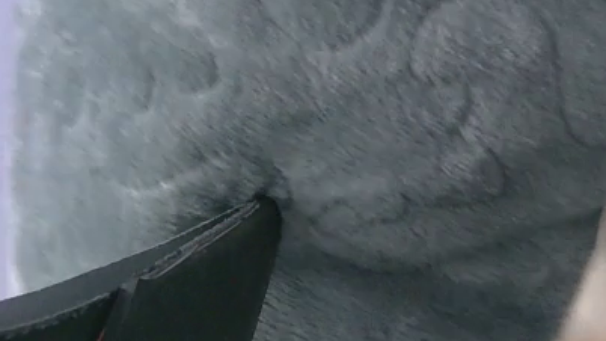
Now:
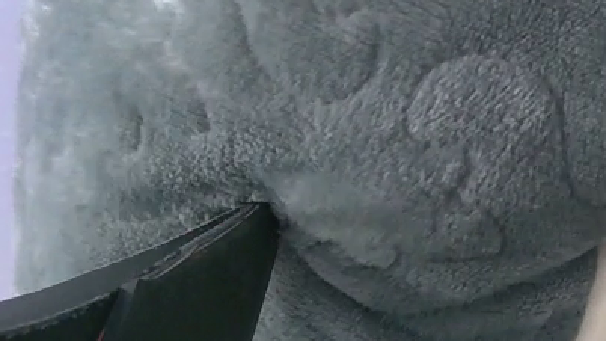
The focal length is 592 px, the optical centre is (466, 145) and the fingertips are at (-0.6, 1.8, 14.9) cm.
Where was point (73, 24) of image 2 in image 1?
out of view
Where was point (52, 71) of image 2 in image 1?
[61, 44]
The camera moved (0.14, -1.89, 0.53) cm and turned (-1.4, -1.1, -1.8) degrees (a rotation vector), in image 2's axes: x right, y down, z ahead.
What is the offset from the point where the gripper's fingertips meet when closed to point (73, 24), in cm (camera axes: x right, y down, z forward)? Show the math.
Match in image 1: out of view, so can't triangulate
Estimated depth: about 14.3 cm
Right of the camera = (x - centre x) * depth / focal length = (73 - 466) * 14.3 / 592 = -9.5 cm
Down from the camera = (y - centre y) * depth / focal length = (24 - 145) * 14.3 / 592 = -2.9 cm
Offset = (right, down, depth) - fingertips = (-9.5, -2.9, 14.3) - (-0.6, 1.8, 14.9) = (-8.9, -4.7, -0.6) cm
Is that point where the fingertips would close? no
